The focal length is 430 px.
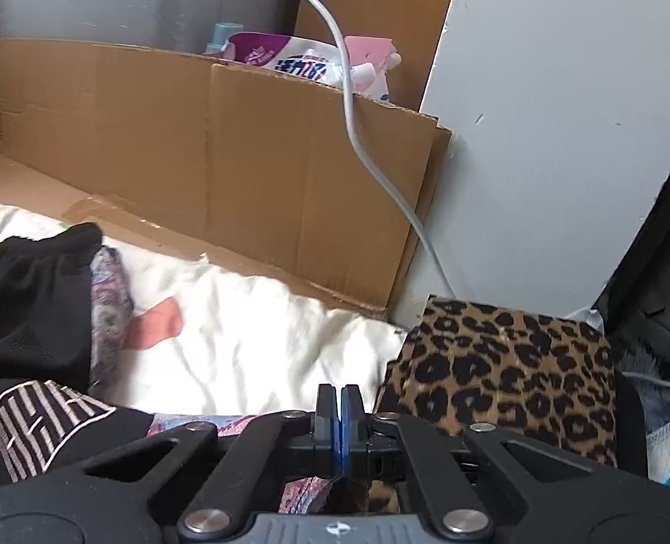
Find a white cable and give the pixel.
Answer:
(350,122)

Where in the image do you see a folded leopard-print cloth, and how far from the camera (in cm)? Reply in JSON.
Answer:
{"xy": [505, 368], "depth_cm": 29.8}

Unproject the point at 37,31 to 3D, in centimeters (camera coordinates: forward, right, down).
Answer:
(48.9, -46.3, -38.0)

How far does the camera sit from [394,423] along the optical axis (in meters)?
0.095

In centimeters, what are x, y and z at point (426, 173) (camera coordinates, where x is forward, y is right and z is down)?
(37.2, 7.9, -8.6)

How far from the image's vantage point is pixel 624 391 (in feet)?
1.107

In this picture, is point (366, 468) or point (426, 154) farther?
point (426, 154)

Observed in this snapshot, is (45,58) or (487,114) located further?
(45,58)

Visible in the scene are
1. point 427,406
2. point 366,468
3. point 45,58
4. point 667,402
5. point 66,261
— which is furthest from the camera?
point 45,58

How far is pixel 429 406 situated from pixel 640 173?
0.278 m

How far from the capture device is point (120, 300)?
362 millimetres

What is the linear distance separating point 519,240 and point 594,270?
0.291ft

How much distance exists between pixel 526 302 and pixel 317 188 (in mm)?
236

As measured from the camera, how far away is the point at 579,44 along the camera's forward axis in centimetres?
27.8

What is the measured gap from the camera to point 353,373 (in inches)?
14.74

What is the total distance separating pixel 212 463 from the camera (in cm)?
7.9

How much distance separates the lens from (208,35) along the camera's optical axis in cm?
52.4

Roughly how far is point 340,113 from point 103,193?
0.384m

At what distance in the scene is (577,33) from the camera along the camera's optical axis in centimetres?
27.4
